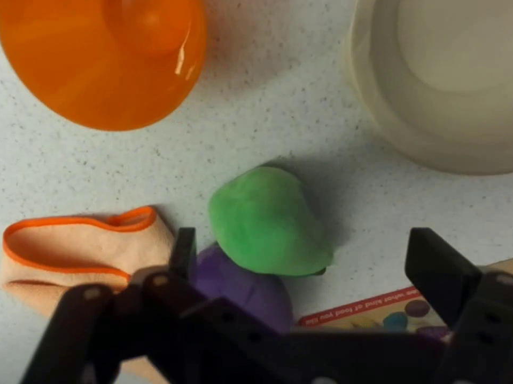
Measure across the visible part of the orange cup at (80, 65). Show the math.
Physical size ~ 7.5 cm
Edges: (10, 65), (202, 65)
Size in pixels = 202 - 10 = 192 px
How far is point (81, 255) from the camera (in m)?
0.29
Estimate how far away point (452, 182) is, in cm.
25.0
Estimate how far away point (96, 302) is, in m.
0.10
